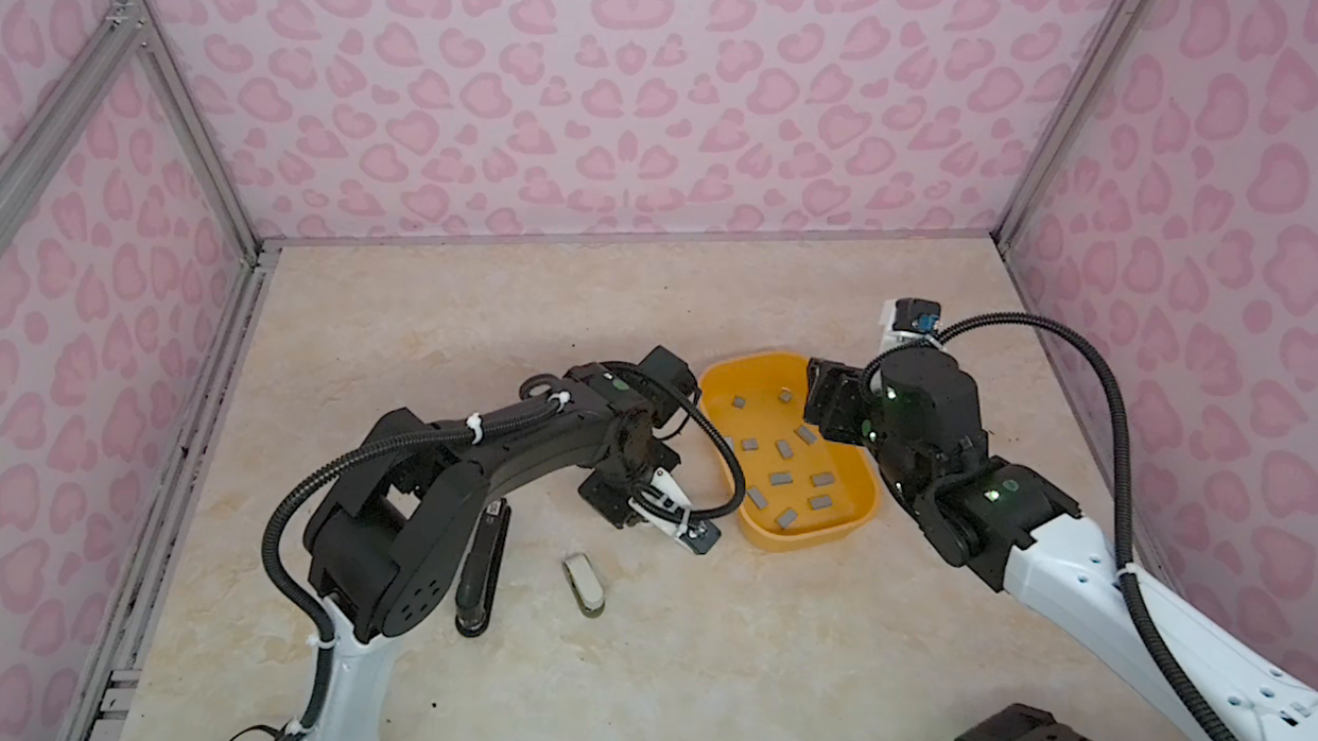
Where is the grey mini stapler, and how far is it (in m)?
(584, 578), 0.860 m
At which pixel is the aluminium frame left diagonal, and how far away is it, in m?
(123, 29), 0.915 m
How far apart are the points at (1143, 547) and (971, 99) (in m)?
0.608
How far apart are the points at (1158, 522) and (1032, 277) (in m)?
0.398
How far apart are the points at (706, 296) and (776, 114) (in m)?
0.276
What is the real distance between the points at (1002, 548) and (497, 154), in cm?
82.9
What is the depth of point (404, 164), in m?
1.164
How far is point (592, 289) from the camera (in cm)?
117.9
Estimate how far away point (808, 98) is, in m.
1.088
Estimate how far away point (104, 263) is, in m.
0.933
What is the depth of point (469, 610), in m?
0.839
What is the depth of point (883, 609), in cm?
87.4
